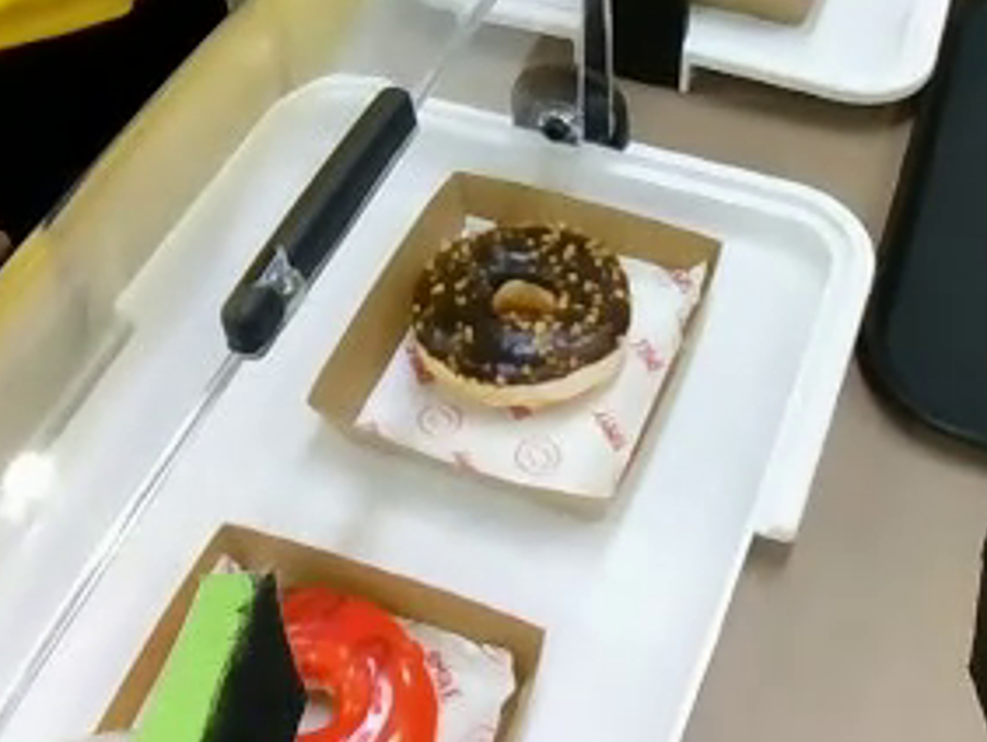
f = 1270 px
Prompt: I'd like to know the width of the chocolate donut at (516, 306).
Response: About 88 mm

